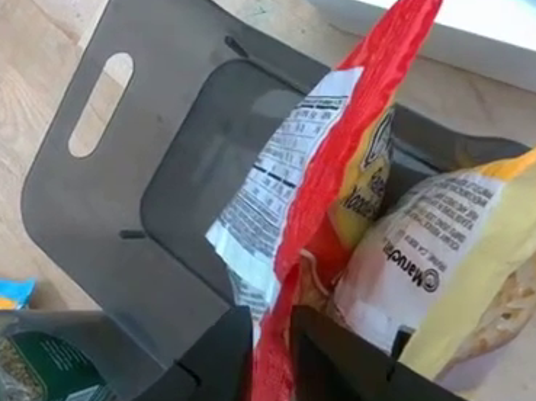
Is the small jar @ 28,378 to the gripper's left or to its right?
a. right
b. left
b.

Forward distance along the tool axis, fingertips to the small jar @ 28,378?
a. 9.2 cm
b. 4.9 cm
a.

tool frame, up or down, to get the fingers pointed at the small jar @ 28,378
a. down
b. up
a.

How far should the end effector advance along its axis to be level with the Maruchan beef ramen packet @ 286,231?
1.0 cm

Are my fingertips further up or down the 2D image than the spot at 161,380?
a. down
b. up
b.

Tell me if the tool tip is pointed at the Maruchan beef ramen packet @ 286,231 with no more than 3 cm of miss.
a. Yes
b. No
a.

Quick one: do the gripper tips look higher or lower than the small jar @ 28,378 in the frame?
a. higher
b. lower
a.

